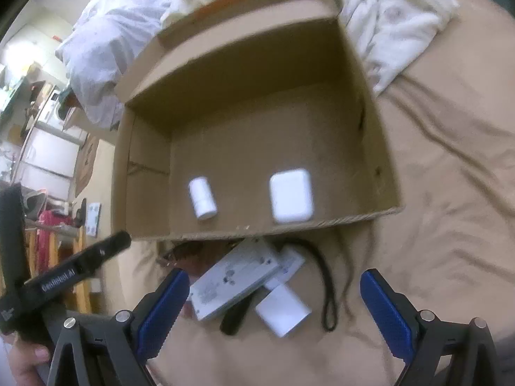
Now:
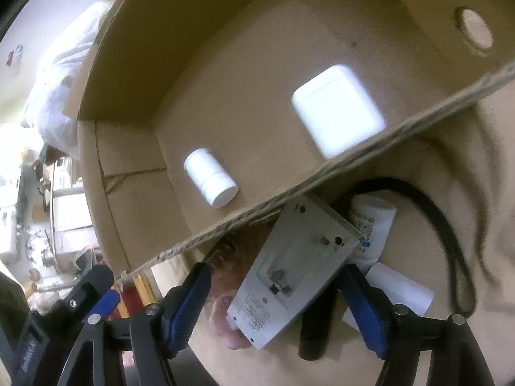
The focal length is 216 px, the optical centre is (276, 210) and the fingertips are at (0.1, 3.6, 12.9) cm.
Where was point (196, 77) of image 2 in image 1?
[219, 123]
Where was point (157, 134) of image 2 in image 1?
[172, 146]
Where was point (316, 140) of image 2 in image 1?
[273, 208]
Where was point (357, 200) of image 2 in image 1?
[286, 246]
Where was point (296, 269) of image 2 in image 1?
[241, 272]
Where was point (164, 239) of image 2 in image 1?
[152, 224]
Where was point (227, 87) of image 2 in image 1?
[236, 145]
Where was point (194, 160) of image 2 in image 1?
[197, 183]
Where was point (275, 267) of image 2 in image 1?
[230, 268]
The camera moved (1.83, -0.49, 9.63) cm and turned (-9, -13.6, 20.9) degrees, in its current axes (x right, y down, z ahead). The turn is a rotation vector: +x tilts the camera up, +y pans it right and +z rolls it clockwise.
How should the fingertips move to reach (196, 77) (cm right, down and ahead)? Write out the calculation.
Match in image 1: (219, 123)
Lens distortion: too large to triangulate
Depth ≈ 17.5 cm
Right of the camera ≈ -8.0 cm
Down from the camera ≈ -13.4 cm
From the fingertips = (right, down, depth) − fingertips = (-8.0, -13.4, 17.5) − (0.1, 3.6, 12.9) = (-8.1, -17.0, 4.6) cm
If I closed now, would that point be between the fingertips? no
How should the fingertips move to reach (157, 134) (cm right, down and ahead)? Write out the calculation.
Match in image 1: (172, 146)
Lens distortion: significant, but it mostly cancels in the depth
With the camera's turn undone = (172, 146) rotated by (9, 13.6, -20.9) degrees = (205, 147)
Parallax in x = 205 − 157 = 48 px
Pixels from centre = 205 − 276 = -71 px
Depth = (focal length × move right − pixels from centre × move ahead) ÷ parallax = (216 × 1.83 − (-71) × 9.63) ÷ 48 = (395.28 − (-683.73)) ÷ 48 = 1079.01 ÷ 48 = 22.5 cm
Right of the camera ≈ -14.7 cm
Down from the camera ≈ -9.4 cm
From the fingertips = (right, down, depth) − fingertips = (-14.7, -9.4, 22.5) − (0.1, 3.6, 12.9) = (-14.8, -13.0, 9.6) cm
If I closed now, would that point be between the fingertips? no
